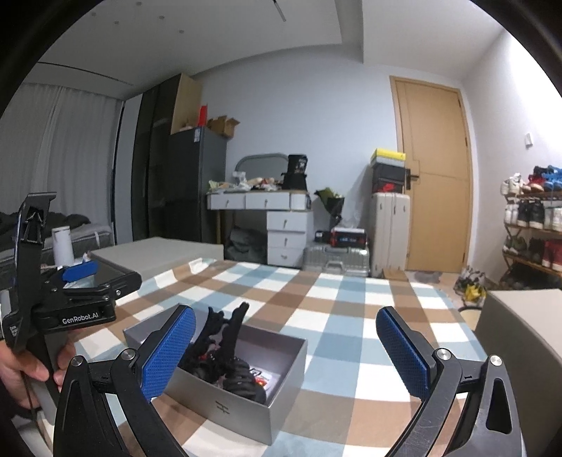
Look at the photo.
For this image, determine the depth of the spot at pixel (252, 319). No need to be exact. Say it as you would aloud. Answer: Thirty-five centimetres
For the log: distance between the spot at pixel (392, 89) and the spot at pixel (186, 318)? No need to be exact. Say it as you would aloud. Answer: Two hundred sixty-one centimetres
Need to know if the spot at pixel (266, 67) is further from the camera than the spot at pixel (392, 89). Return a boolean. Answer: True
Based on this photo, what's the distance between the spot at pixel (339, 188) and the spot at pixel (348, 258)? No need to be exact. Say it as you would aloud. Answer: Eighty-nine centimetres
Which of the spot at pixel (339, 188) and the spot at pixel (167, 290) is at the greater distance from the camera? Answer: The spot at pixel (339, 188)
Estimate how far from the lens the spot at pixel (348, 258) is. No need to be exact. Say it as you would aloud. Answer: One hundred forty-four centimetres
